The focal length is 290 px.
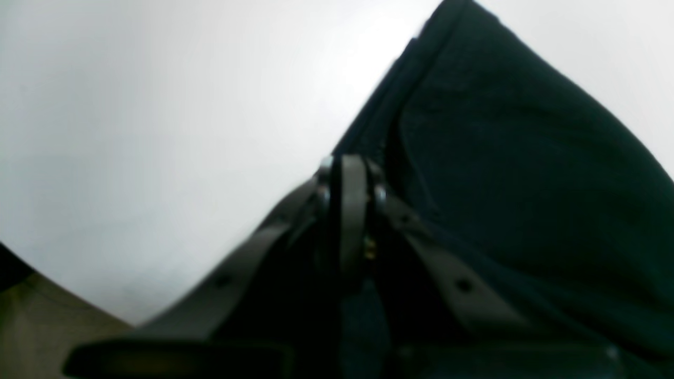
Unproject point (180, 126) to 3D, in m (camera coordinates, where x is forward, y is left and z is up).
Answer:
(0.138, 0.079, 0.032)

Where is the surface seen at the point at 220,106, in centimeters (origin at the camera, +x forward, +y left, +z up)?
(14.0, 6.0, 4.2)

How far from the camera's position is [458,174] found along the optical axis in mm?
162

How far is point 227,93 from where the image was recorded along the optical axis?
140 mm

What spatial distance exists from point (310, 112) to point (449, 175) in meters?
0.08

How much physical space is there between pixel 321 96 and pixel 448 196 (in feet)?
0.29

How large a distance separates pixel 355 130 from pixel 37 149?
148 mm

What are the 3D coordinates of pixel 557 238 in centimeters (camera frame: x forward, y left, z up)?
(17.4, -13.2, -2.8)

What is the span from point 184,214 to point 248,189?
34 millimetres

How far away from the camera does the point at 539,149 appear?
0.551ft

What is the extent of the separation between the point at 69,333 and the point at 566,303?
112.6 centimetres

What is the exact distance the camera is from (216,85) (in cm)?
13.9

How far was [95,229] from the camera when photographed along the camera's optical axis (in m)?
0.14

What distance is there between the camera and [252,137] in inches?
5.67

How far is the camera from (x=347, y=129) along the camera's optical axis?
5.92 inches

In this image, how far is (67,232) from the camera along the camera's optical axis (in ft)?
0.44

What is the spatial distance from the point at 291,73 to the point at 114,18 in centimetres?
8.1

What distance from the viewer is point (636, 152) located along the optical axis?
17.1cm
